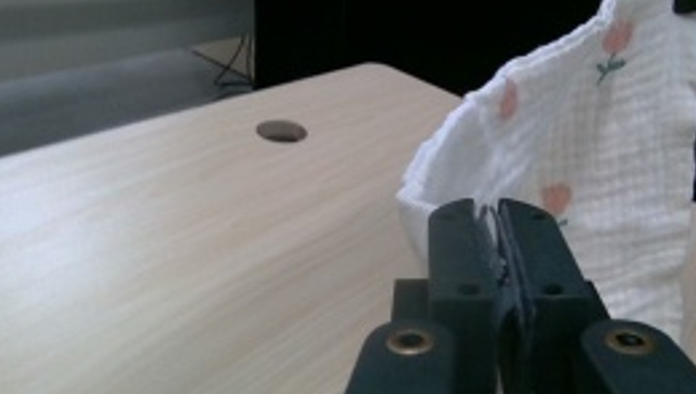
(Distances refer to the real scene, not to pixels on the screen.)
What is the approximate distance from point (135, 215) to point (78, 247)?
0.156 feet

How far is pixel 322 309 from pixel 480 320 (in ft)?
1.035

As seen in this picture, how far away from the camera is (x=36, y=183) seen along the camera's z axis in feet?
1.541

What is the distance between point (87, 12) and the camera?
1521mm

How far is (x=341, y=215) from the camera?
0.478m

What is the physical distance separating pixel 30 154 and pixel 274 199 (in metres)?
0.194

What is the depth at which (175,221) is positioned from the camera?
44.8cm

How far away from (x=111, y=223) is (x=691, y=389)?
0.432 m

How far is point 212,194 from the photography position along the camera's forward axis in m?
0.482

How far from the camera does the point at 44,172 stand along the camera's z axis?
482 mm

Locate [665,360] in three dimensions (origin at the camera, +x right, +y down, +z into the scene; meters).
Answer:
(0.036, 0.019, 0.062)

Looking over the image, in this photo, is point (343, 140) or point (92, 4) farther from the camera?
point (92, 4)

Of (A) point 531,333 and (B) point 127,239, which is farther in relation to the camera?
(B) point 127,239

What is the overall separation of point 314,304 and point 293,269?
0.127 ft

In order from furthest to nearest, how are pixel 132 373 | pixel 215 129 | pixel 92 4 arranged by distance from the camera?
pixel 92 4, pixel 215 129, pixel 132 373

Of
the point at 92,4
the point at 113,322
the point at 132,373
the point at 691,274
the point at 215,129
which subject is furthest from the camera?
the point at 92,4

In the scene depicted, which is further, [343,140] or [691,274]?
[343,140]

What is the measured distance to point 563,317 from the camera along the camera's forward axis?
7.3 cm

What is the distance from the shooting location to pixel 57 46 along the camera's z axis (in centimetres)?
150.6

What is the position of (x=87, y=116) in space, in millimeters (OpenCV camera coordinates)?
(-733, -227, 1780)

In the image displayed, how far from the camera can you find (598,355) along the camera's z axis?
64 millimetres

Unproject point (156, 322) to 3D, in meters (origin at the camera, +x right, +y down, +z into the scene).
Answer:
(-0.112, 0.075, 0.363)

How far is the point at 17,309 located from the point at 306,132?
0.305 meters
